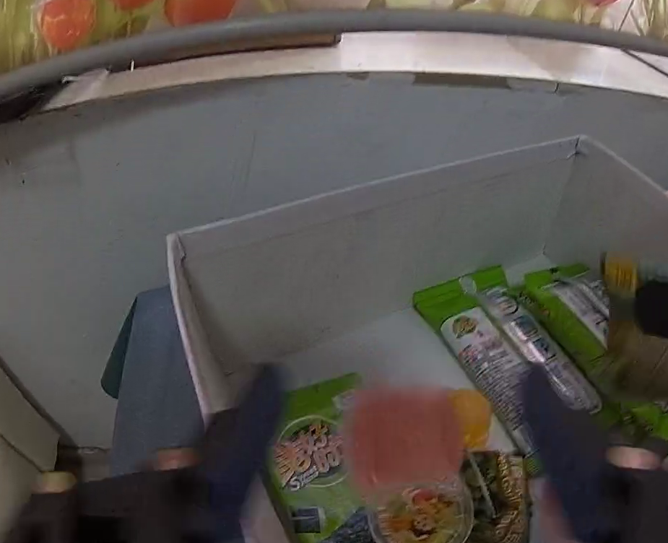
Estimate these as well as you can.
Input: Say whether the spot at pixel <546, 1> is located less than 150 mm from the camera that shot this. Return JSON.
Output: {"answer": false}
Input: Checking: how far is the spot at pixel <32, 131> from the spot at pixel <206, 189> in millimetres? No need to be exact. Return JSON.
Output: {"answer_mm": 188}
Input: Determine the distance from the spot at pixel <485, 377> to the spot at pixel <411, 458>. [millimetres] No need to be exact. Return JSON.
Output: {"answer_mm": 88}
